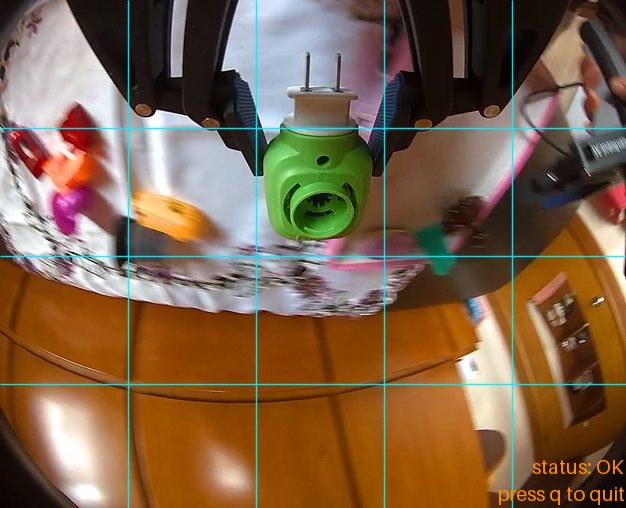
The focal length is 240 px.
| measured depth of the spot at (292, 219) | 0.102 m |
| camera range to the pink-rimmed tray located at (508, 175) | 0.213 m |
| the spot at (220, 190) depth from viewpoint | 0.203 m |
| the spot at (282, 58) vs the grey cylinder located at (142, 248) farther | The grey cylinder located at (142, 248) |
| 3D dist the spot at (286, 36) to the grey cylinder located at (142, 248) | 0.221 m |
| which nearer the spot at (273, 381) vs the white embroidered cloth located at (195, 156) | The white embroidered cloth located at (195, 156) |
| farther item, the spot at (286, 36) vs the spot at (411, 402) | The spot at (411, 402) |
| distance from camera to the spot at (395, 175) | 0.219 m |
